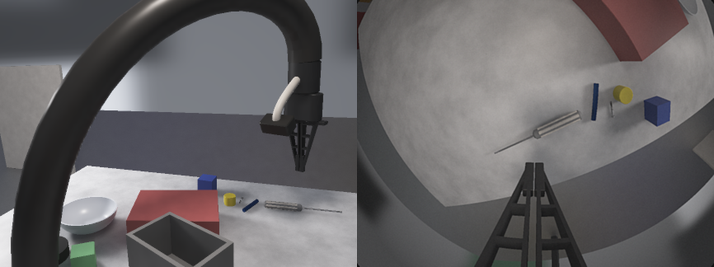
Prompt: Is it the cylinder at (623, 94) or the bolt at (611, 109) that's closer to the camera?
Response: The cylinder

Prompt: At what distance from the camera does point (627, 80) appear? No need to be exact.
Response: 0.17 m

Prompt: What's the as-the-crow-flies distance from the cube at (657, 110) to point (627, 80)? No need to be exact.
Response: 0.07 m

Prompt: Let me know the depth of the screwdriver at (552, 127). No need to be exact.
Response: 0.19 m

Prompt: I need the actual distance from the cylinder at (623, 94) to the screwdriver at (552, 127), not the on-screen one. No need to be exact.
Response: 0.11 m

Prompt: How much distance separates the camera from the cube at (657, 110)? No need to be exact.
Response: 0.15 m

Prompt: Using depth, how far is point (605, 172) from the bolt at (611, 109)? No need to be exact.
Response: 1.25 m

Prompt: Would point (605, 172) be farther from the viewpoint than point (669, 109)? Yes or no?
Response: Yes

